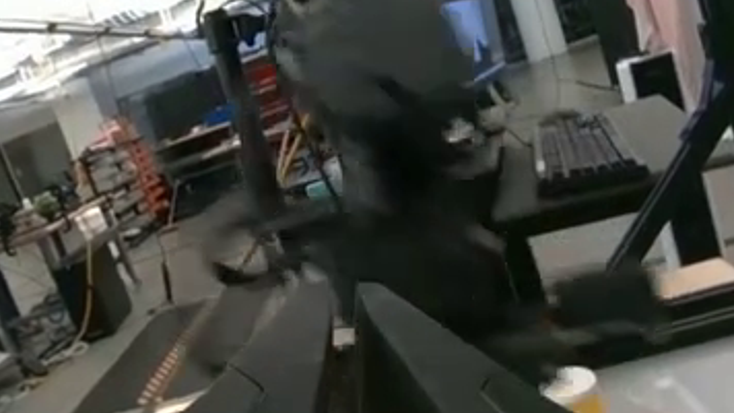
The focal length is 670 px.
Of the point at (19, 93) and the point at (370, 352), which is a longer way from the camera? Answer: The point at (19, 93)
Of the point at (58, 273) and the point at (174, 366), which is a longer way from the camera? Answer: The point at (58, 273)
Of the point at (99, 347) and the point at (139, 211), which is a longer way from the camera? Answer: The point at (139, 211)
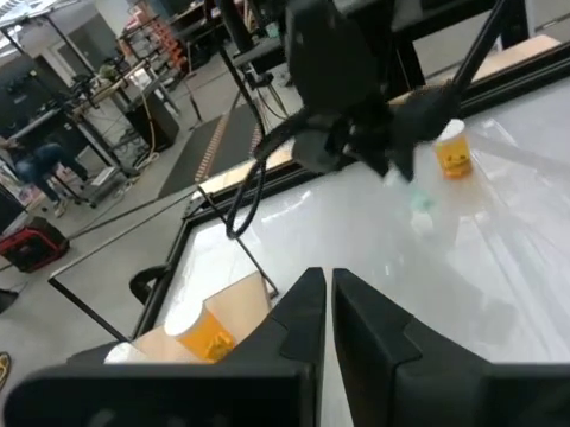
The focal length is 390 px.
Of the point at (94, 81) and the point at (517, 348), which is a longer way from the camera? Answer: The point at (94, 81)
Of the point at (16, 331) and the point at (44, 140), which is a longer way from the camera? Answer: The point at (44, 140)
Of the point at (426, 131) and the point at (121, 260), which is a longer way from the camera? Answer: The point at (121, 260)
